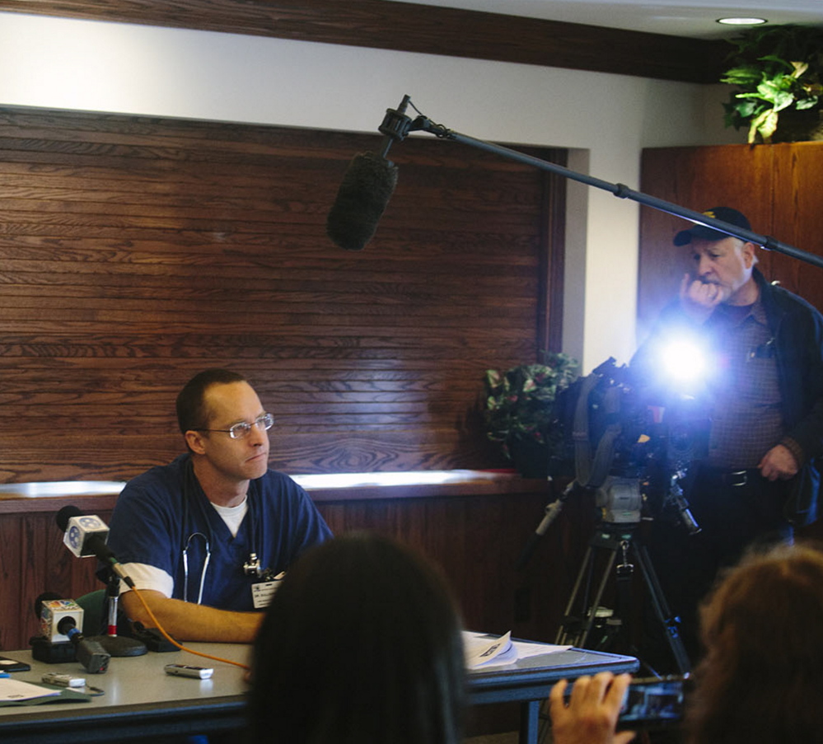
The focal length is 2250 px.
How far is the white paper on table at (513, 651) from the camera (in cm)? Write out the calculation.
Edge pixels: (464, 646), (571, 646)
Actual span parallel to the image plane ≈ 22.7 cm
Span in the image = 571 − 464 = 107 px
Depth = focal length × actual span ÷ span in the image = 2250 × 22.7 ÷ 107 = 477.3 cm
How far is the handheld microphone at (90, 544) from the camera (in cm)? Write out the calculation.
Edge pixels: (60, 509), (133, 589)
Actual span parallel to the image plane ≈ 22.2 cm
Span in the image = √((133 − 60)² + (589 − 509)²) = 108 px
Depth = focal length × actual span ÷ span in the image = 2250 × 22.2 ÷ 108 = 462.5 cm
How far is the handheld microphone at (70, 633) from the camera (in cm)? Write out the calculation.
Edge pixels: (47, 593), (47, 662)
Actual span parallel to the image plane ≈ 14.1 cm
Span in the image = 662 − 593 = 69 px
Depth = focal length × actual span ÷ span in the image = 2250 × 14.1 ÷ 69 = 459.8 cm
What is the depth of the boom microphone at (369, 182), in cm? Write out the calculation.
Edge pixels: (408, 95), (338, 247)
Actual span parallel to the image plane ≈ 40.5 cm
Span in the image = √((408 − 338)² + (247 − 95)²) = 167 px
Depth = focal length × actual span ÷ span in the image = 2250 × 40.5 ÷ 167 = 545.7 cm
